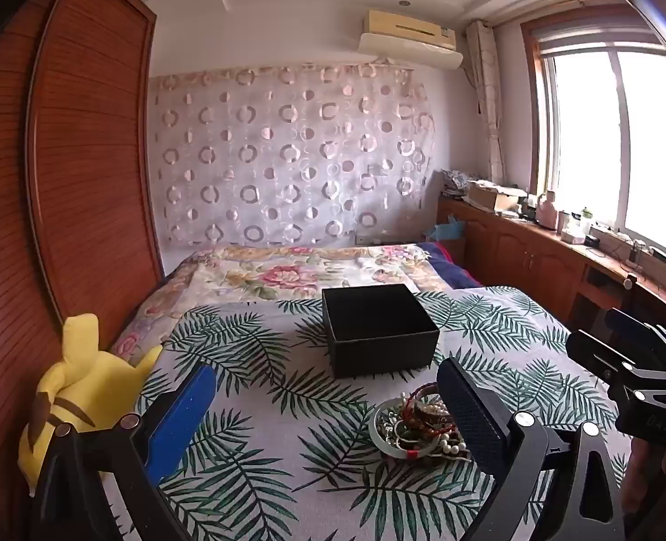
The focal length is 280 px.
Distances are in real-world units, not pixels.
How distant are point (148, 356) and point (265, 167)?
172.0 cm

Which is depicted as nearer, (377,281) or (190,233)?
(377,281)

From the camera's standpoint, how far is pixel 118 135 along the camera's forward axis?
75.9cm

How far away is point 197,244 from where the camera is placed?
2.092m

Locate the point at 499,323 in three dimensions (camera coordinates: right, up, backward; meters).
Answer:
(0.286, -0.087, -0.404)

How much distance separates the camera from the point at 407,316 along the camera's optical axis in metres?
0.394

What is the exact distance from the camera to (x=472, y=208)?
183.3 centimetres

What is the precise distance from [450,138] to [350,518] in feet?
8.460

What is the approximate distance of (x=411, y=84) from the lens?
185.6 cm

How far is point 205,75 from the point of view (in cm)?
159.3

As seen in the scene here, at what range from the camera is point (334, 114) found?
1896 millimetres

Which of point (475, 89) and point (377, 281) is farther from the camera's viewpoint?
point (475, 89)

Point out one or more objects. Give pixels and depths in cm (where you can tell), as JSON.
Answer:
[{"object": "small dish", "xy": [384, 433], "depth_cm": 21.8}, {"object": "yellow plush toy", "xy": [72, 392]}]

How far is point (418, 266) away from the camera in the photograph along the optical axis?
1374mm

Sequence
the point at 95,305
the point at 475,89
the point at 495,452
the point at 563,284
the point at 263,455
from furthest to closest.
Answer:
the point at 475,89
the point at 563,284
the point at 95,305
the point at 263,455
the point at 495,452

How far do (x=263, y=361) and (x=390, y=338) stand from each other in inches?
6.51

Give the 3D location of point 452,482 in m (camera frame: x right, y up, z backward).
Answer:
(0.109, -0.187, -0.175)

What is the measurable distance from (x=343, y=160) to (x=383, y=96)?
645mm
